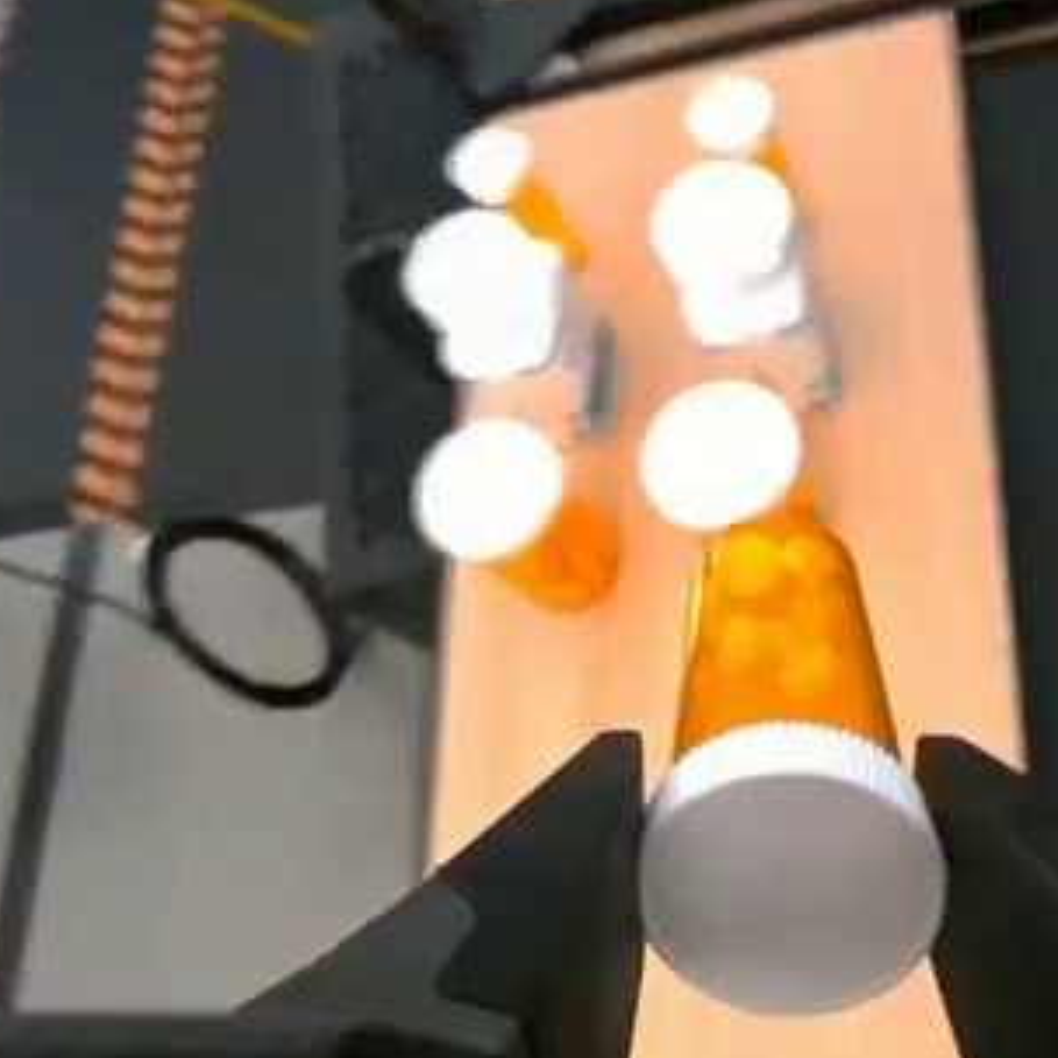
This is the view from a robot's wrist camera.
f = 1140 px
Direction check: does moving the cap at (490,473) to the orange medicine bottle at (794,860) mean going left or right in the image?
right
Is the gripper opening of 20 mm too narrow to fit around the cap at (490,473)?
yes
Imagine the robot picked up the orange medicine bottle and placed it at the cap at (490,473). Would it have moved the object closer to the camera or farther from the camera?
farther
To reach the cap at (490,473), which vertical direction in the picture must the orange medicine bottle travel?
up
